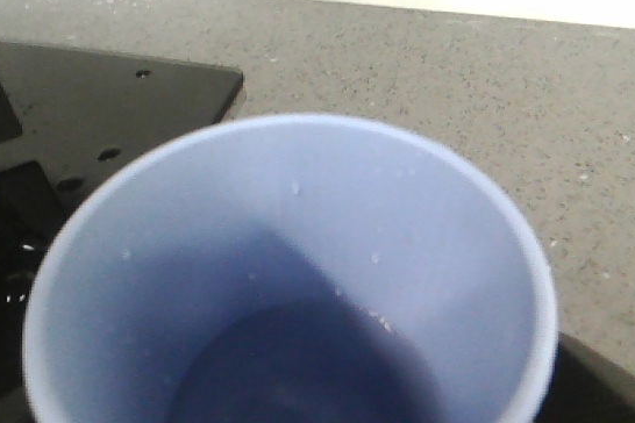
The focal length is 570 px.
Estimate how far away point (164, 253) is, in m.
0.12
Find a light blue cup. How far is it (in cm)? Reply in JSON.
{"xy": [328, 255], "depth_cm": 13.9}
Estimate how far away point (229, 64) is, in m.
0.34
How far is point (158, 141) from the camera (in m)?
0.28
